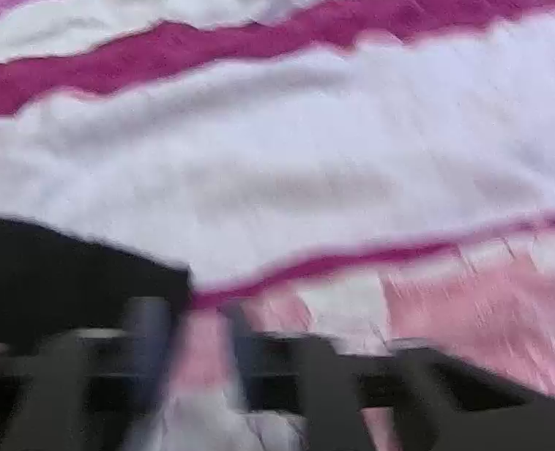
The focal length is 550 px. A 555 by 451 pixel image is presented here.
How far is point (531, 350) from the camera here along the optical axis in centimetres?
17.9

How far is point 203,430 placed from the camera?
175 millimetres

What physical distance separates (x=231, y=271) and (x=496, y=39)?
0.275 m

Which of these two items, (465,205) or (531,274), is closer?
(531,274)

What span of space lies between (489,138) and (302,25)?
0.210 meters

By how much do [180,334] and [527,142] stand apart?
0.196m

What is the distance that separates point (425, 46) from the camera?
0.366 meters

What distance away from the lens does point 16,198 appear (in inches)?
11.08

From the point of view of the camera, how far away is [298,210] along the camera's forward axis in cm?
24.9

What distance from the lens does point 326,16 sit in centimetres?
42.6

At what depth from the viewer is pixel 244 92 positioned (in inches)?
12.84

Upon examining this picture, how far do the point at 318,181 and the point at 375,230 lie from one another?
0.042 metres

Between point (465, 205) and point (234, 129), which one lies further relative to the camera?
point (234, 129)

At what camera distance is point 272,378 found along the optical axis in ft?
0.306

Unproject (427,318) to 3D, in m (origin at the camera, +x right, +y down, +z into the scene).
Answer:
(0.056, 0.034, 0.194)

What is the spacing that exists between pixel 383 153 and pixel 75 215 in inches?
6.37

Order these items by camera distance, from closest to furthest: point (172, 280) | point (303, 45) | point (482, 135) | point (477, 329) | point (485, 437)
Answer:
point (485, 437), point (477, 329), point (172, 280), point (482, 135), point (303, 45)

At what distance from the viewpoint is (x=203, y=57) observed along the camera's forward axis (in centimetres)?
39.2

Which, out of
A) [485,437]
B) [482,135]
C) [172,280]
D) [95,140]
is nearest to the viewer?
[485,437]

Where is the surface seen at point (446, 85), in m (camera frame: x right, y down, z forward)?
(0.105, -0.083, 0.316)

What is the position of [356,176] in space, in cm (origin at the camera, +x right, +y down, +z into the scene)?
(3.7, -2.3, 25.6)

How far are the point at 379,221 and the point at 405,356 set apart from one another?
0.148m

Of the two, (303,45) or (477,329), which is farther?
(303,45)
